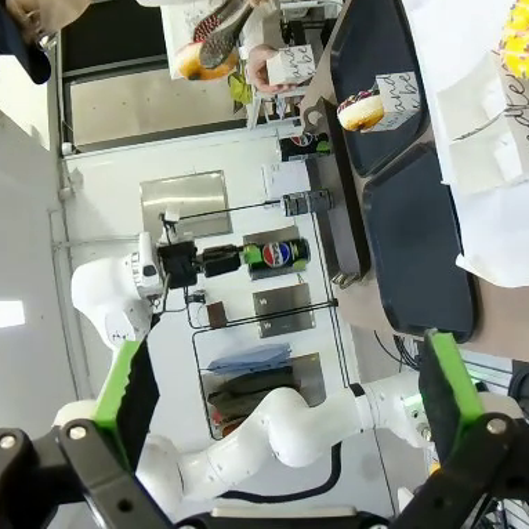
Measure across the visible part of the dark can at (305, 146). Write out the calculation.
Actual size: about 11.0 cm
Opposite edges: (279, 151), (329, 142)
Size in the image = sqrt((329 - 279)^2 + (151 - 142)^2) = 51 px
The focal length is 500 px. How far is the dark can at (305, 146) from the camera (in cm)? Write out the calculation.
Depth = focal length * actual size / size in the image = 500 * 11.0 / 51 = 107.8 cm
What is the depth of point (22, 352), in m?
2.462
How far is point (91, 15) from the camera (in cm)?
379.6
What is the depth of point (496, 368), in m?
0.794
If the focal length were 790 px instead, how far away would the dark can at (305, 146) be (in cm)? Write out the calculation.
Depth = focal length * actual size / size in the image = 790 * 11.0 / 51 = 170.4 cm
